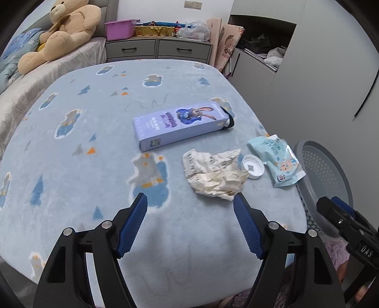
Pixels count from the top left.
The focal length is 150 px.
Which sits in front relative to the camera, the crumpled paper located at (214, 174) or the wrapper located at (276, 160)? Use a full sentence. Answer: In this photo, of the crumpled paper located at (214, 174) and the wrapper located at (276, 160), the one closer to the camera is the crumpled paper.
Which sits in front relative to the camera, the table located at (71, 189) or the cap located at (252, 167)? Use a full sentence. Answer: In this photo, of the table located at (71, 189) and the cap located at (252, 167), the one closer to the camera is the table.
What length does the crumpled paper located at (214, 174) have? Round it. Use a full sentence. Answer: Along its longest axis, the crumpled paper located at (214, 174) measures 8 centimetres.
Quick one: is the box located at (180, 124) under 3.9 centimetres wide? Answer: No.
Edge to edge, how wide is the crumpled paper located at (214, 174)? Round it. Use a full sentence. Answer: The true width of the crumpled paper located at (214, 174) is 5 centimetres.
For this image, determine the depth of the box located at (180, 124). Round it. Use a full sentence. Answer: The estimated depth of the box located at (180, 124) from the camera is 21 centimetres.
